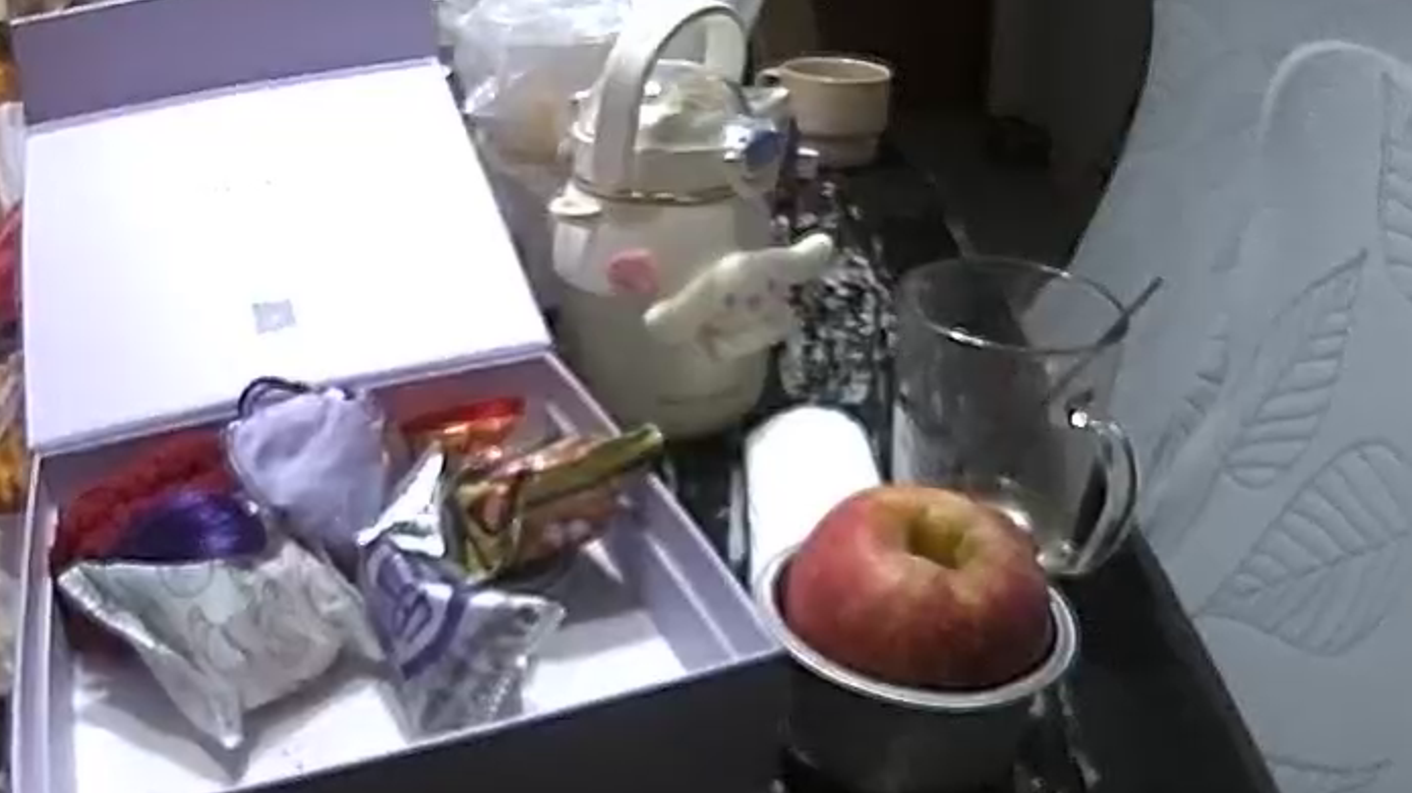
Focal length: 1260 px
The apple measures 7.9 cm across.
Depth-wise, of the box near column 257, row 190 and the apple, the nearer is the apple.
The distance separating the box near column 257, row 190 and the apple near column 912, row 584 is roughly 37.7 cm.
